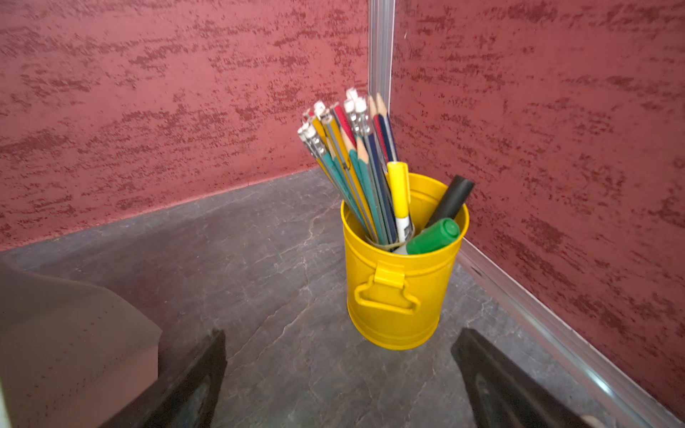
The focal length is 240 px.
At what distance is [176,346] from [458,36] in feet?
1.48

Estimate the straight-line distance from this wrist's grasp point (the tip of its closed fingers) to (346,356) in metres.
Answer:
0.14

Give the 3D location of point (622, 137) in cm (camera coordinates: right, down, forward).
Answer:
(22.7, -5.3, 19.1)

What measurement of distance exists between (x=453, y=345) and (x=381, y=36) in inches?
17.37

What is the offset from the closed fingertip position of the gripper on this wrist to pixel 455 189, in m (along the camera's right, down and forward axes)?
(0.083, -0.064, 0.077)

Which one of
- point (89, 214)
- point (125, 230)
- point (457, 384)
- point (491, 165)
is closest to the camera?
point (457, 384)

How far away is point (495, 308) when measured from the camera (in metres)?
0.24

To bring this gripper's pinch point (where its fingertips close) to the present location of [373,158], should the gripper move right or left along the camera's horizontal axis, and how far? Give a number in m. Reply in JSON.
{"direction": "right", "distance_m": 0.022}

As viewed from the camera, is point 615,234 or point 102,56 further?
point 102,56

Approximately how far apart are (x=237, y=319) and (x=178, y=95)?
315mm

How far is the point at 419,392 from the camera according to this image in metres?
0.19

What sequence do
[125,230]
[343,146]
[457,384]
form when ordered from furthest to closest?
[125,230]
[457,384]
[343,146]

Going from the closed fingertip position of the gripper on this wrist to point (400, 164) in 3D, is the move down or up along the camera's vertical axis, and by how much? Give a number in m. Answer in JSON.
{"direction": "up", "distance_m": 0.080}

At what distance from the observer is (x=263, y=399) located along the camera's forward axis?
0.19m

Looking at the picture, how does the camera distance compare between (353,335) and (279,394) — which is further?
(353,335)

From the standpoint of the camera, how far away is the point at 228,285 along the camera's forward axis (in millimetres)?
281

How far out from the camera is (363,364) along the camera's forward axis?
0.21 meters

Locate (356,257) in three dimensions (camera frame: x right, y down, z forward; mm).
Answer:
(13, 32, 173)

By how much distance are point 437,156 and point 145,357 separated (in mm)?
425

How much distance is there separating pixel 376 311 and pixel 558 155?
227 millimetres

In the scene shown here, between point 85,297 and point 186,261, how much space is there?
17.3 cm

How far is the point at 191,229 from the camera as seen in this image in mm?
361

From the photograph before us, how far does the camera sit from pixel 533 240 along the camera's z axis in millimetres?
280

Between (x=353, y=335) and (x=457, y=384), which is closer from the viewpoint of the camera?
(x=457, y=384)

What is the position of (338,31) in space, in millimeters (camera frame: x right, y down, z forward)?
(0, -279, 404)

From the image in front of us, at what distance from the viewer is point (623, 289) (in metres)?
0.21

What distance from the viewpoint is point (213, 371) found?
0.09 metres
